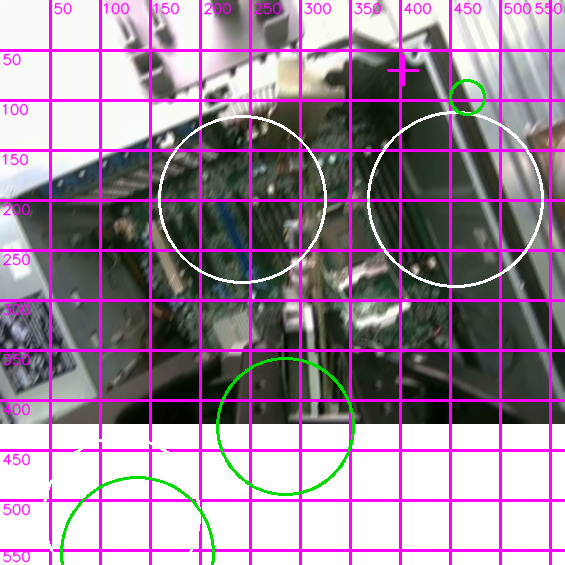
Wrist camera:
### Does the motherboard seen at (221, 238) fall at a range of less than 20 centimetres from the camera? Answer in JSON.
{"value": false}

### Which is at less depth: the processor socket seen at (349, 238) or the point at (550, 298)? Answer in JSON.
{"value": "point at (550, 298)"}

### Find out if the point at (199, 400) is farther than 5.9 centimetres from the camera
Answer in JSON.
{"value": true}

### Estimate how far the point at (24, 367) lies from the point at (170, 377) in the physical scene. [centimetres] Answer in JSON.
{"value_cm": 24.6}

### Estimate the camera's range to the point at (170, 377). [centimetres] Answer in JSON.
{"value_cm": 9.0}

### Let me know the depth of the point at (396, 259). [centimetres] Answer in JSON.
{"value_cm": 40.2}

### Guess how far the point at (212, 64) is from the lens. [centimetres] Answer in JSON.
{"value_cm": 41.3}

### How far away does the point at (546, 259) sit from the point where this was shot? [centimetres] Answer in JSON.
{"value_cm": 25.3}

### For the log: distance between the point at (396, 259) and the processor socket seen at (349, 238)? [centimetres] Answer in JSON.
{"value_cm": 6.0}

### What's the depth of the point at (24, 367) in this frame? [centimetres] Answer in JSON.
{"value_cm": 25.9}

